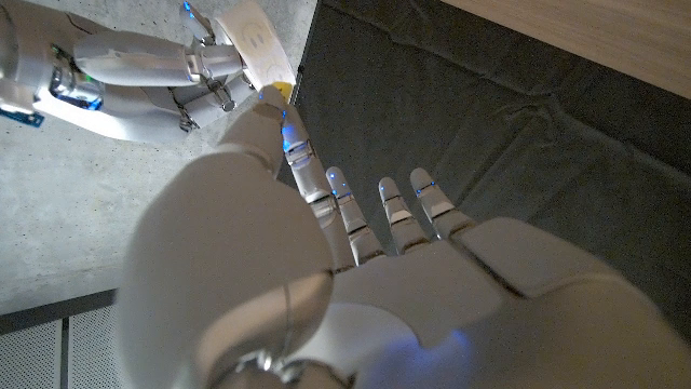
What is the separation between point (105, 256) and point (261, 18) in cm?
137.2

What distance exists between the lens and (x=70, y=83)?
153 millimetres

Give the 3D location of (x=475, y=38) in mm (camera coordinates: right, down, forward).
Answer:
(275, -303, 488)

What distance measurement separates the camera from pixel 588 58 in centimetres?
36.8

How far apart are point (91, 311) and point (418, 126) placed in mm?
1555

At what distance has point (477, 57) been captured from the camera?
0.49 metres

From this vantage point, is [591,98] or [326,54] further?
[326,54]

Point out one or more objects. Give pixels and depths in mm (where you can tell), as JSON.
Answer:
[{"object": "sticker", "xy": [281, 86]}, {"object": "roll", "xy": [253, 29], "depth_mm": 171}]

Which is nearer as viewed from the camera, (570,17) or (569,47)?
(570,17)

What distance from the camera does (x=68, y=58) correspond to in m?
0.16

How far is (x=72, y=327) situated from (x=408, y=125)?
1546 millimetres

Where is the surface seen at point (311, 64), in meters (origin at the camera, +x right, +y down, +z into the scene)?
(-0.108, -0.472, 0.905)

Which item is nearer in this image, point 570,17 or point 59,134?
point 570,17

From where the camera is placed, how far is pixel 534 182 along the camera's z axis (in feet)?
1.39

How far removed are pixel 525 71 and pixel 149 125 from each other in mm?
564

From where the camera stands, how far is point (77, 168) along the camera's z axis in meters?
0.80

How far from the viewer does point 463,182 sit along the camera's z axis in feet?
1.69

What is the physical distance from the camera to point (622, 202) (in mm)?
352
